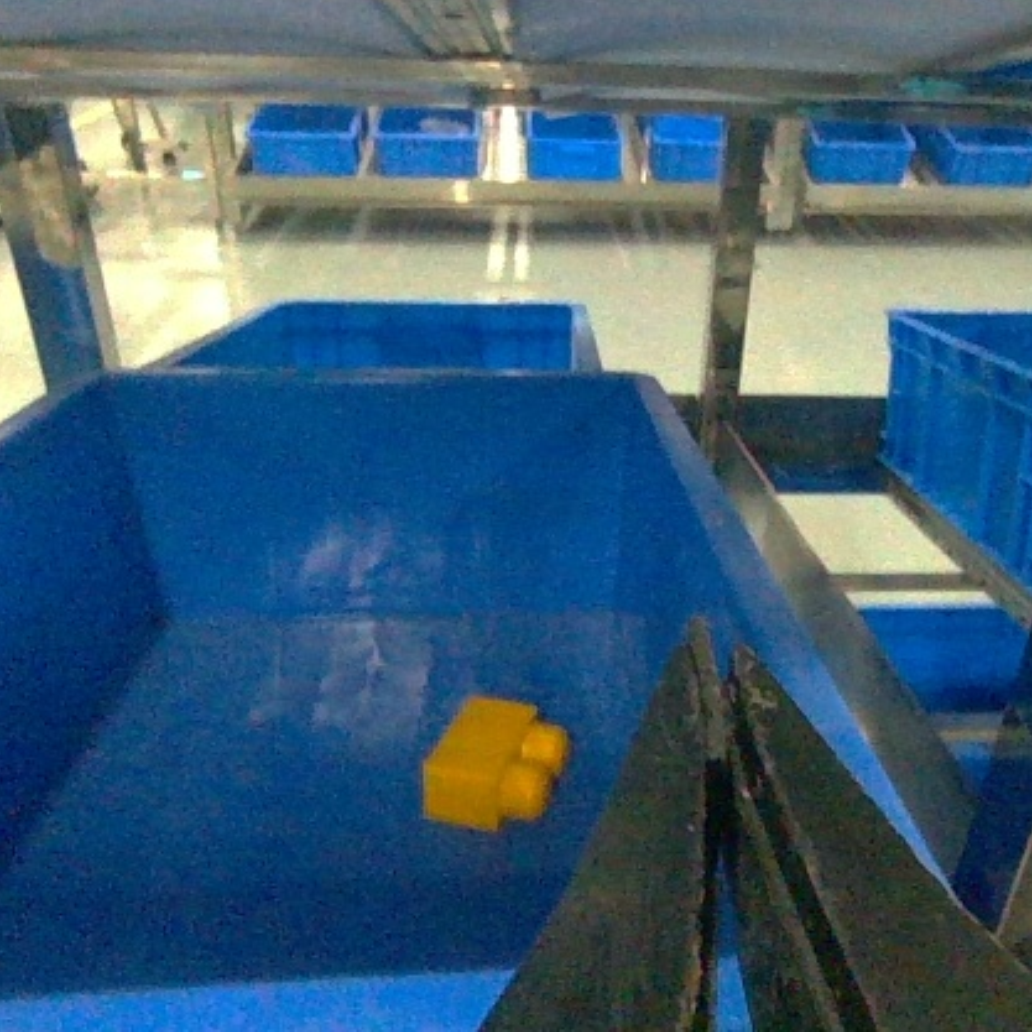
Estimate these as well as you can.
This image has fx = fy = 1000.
In camera coordinates, the deep blue bin located at (508, 337) has a depth of 107.8 cm.
The estimated width of the orange-yellow block is 6.0 cm.
